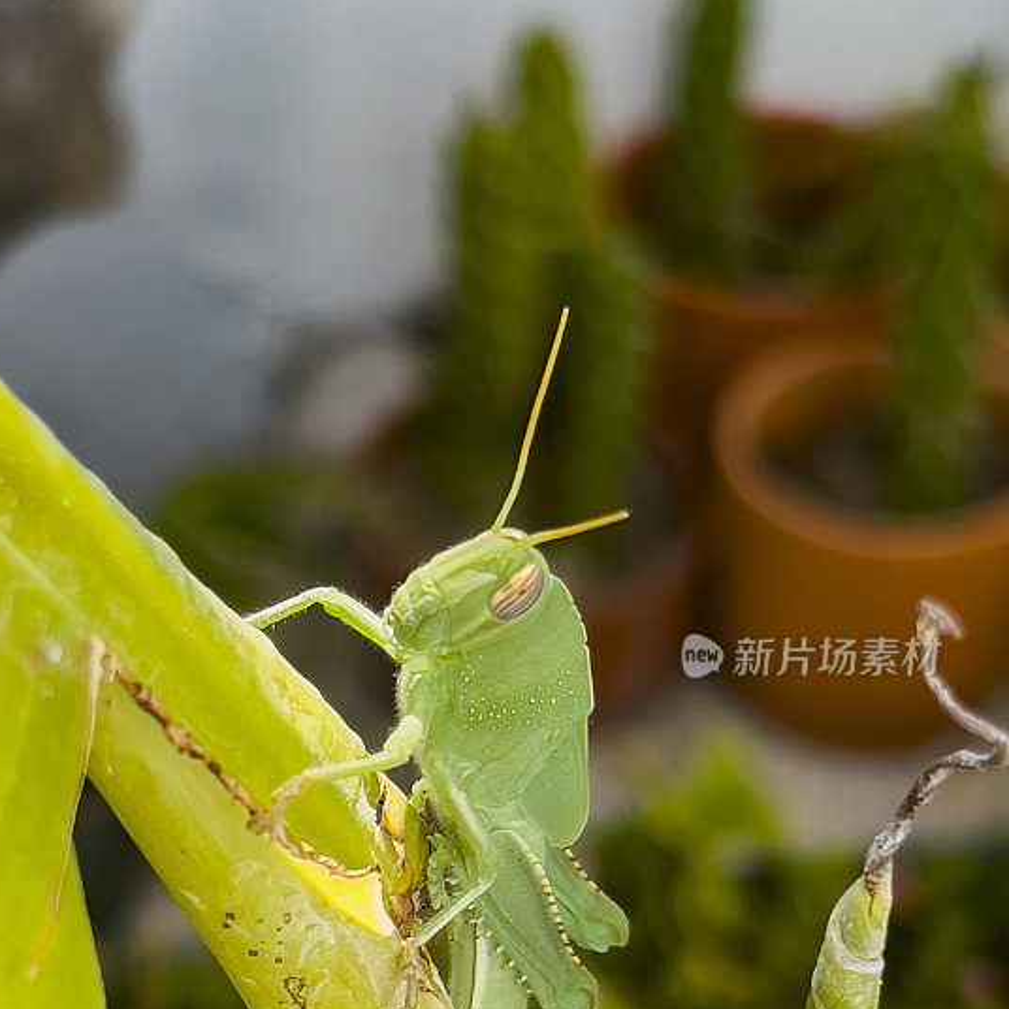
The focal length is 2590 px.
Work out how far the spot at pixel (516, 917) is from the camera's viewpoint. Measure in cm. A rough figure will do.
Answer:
Roughly 32 cm.
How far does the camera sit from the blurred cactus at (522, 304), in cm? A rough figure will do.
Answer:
Somewhere near 69 cm.
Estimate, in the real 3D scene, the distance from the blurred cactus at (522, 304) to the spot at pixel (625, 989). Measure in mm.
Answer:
It comes to 199 mm.
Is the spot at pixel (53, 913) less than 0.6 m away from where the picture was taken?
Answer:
Yes
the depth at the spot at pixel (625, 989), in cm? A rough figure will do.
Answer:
59 cm or so.
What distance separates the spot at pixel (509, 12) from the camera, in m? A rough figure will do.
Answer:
Looks like 0.79 m.
